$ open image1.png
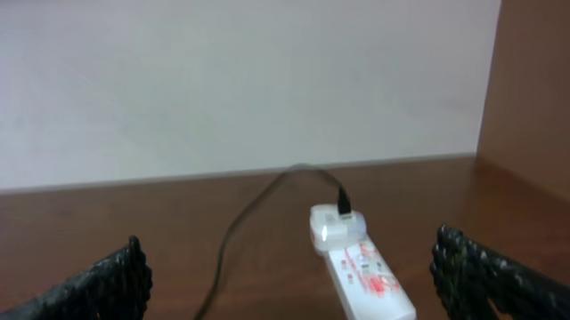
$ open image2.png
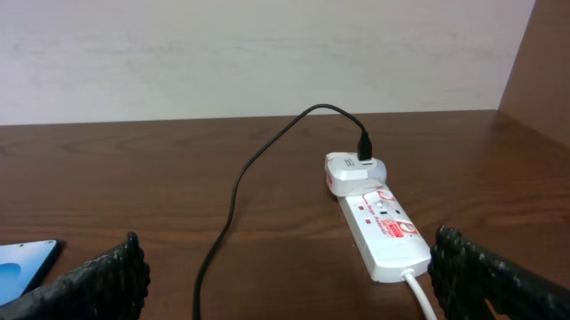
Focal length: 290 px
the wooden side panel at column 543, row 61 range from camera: 537 mm
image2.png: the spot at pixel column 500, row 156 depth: 477 mm
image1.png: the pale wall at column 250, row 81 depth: 575 mm
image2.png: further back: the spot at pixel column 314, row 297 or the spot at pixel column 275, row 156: The spot at pixel column 275, row 156
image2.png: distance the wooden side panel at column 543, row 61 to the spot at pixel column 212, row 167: 636 mm
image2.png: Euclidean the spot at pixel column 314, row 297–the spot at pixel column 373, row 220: 103 mm
